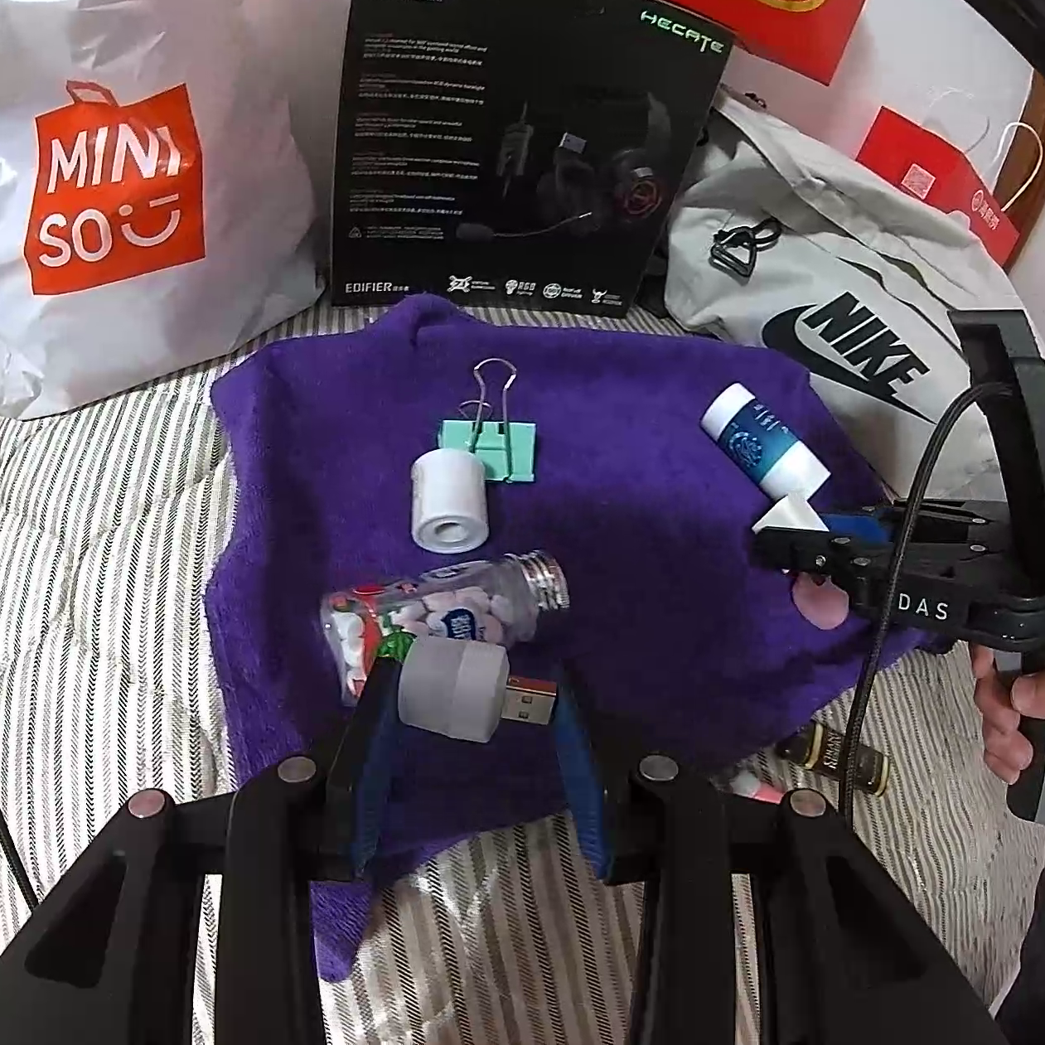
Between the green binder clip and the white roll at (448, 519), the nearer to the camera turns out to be the white roll.
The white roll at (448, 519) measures 1 in across.
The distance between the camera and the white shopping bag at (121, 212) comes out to 5 in.
